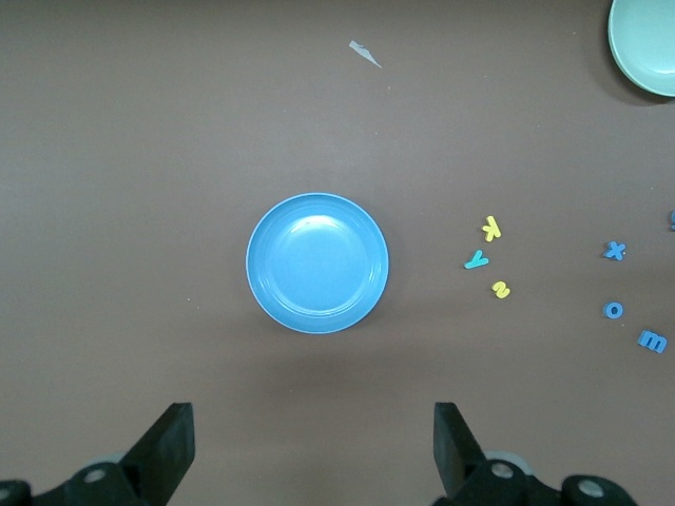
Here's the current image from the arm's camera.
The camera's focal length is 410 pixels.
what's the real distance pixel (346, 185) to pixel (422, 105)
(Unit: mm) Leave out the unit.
154
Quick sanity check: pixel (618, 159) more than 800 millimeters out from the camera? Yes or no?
no
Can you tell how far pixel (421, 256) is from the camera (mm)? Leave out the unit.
593
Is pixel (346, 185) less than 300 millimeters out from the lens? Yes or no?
no
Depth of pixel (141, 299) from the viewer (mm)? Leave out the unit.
594
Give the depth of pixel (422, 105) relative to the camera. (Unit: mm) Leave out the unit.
574
